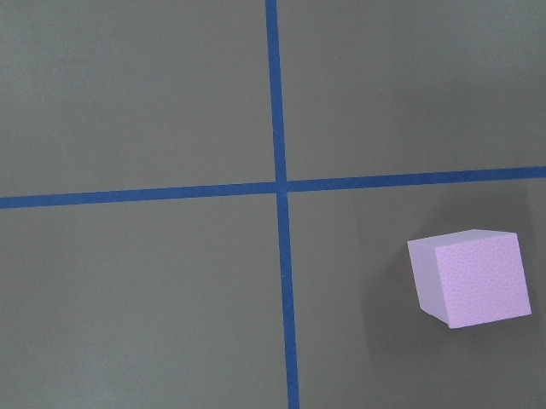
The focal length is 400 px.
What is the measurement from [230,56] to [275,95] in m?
0.053

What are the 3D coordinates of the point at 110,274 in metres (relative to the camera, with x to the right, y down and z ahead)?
(-0.146, 0.062, 0.357)

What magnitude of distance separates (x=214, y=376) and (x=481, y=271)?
0.239 meters

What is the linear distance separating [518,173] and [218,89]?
27.8cm

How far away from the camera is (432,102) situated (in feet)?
1.159

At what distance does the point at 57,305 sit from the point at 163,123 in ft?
0.626

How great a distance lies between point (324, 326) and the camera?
354 mm

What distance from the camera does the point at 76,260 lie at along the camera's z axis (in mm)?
357

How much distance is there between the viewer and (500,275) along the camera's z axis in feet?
0.939

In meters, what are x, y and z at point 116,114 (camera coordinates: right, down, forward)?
(-0.141, -0.083, 0.357)

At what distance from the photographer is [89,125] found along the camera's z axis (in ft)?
1.174

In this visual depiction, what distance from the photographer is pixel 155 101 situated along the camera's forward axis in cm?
35.7

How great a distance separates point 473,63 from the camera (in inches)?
13.89

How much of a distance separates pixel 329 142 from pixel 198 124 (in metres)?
0.119

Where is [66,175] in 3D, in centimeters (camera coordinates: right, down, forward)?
(-18.6, -2.8, 35.8)

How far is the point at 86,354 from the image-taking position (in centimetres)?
35.7

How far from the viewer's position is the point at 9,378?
0.358 m

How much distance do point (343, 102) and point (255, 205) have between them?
4.78 inches
